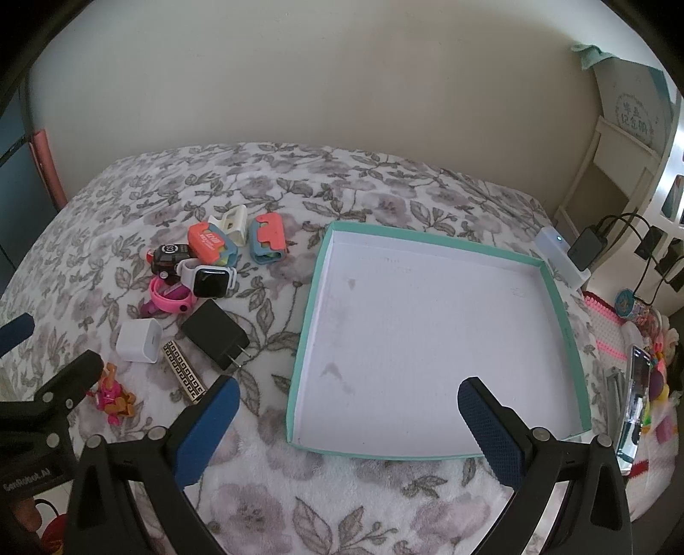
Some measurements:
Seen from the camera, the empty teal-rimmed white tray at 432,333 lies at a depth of 10 in.
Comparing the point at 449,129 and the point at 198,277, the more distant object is the point at 449,129.
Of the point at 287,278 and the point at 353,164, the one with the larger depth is the point at 353,164.
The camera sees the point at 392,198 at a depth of 14 in.
